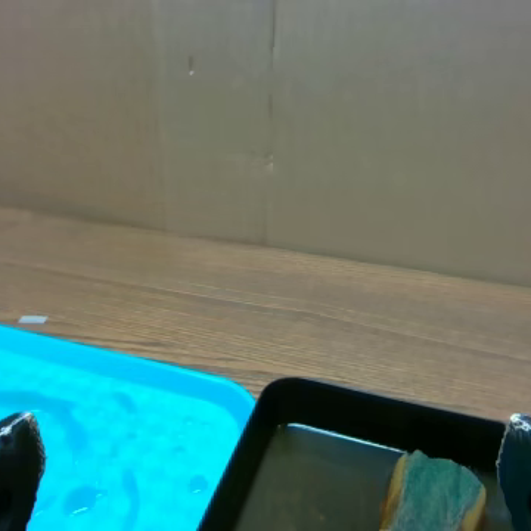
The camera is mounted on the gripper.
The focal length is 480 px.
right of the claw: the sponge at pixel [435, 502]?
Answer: Yes.
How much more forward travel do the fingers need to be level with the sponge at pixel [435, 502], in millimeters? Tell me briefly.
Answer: Approximately 114 mm.
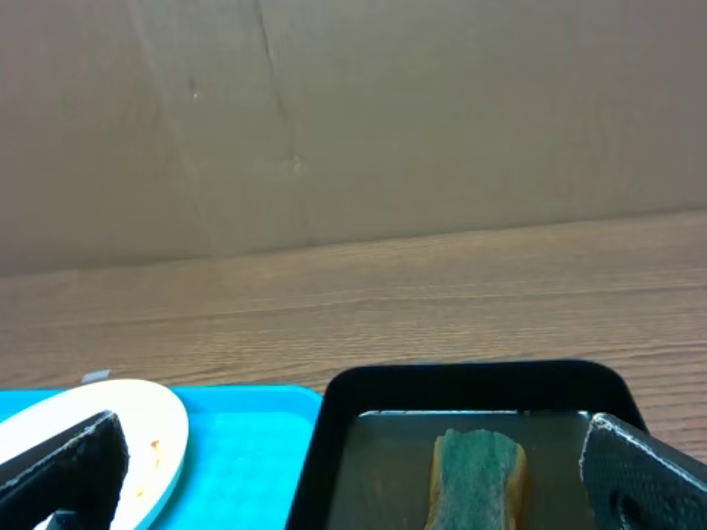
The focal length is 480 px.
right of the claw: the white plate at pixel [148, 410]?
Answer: No.
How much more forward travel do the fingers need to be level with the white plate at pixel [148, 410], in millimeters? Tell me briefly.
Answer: Approximately 217 mm.
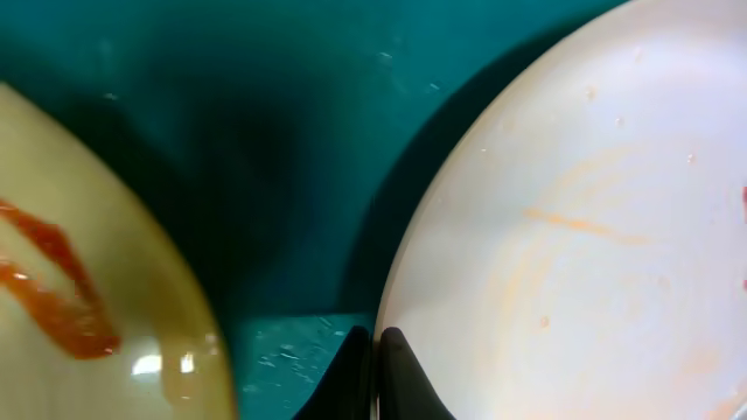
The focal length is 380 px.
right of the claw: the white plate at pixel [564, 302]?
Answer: Yes.
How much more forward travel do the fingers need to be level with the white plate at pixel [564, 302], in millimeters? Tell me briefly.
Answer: Approximately 29 mm.
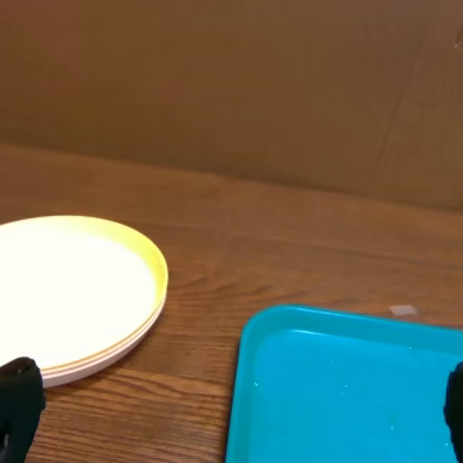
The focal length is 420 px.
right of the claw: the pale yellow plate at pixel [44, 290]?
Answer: No.
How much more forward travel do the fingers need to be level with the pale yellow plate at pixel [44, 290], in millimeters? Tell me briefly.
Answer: Approximately 216 mm.
